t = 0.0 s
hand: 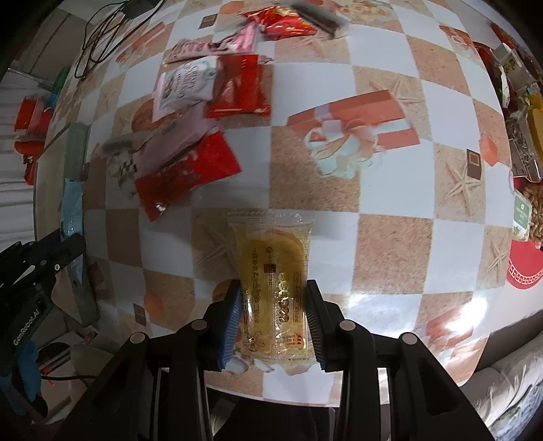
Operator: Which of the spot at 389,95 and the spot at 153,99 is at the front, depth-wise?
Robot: the spot at 389,95
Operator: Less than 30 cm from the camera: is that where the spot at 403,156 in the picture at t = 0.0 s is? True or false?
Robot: true
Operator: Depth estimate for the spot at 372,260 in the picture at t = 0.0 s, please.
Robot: roughly 16.3 cm
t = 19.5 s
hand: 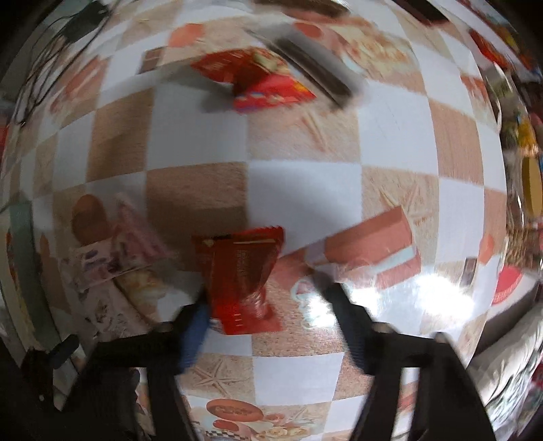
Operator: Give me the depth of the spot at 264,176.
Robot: roughly 12.3 cm
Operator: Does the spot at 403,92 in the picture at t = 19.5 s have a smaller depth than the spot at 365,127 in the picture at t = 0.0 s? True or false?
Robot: true
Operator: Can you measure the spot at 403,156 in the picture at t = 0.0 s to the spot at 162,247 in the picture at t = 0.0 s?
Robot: roughly 24.7 cm
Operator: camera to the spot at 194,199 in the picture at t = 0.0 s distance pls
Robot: roughly 18.4 cm
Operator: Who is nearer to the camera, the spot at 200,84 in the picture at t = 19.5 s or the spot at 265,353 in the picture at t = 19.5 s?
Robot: the spot at 200,84 in the picture at t = 19.5 s
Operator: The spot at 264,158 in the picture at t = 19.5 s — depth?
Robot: roughly 12.1 cm
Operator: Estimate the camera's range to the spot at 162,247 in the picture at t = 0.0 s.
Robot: roughly 19.7 cm
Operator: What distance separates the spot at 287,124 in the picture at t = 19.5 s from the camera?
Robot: roughly 11.8 cm
